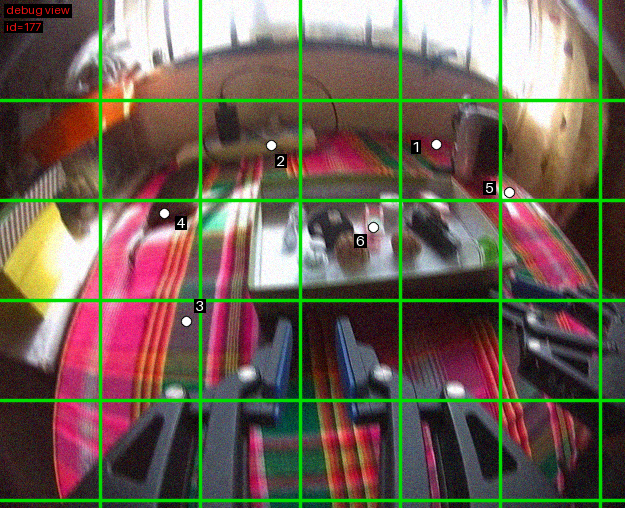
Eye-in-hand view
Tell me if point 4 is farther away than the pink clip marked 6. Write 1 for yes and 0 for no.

1

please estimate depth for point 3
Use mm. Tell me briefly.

173 millimetres.

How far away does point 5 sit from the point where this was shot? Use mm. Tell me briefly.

Estimated at 339 millimetres.

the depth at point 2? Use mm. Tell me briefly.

About 368 millimetres.

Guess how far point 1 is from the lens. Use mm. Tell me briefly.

459 millimetres from the camera.

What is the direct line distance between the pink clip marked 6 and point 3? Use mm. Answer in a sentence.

It comes to 180 millimetres.

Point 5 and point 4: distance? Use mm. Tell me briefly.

Roughly 582 millimetres in a straight line.

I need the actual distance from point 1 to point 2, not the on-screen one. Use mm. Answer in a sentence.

I get 380 millimetres.

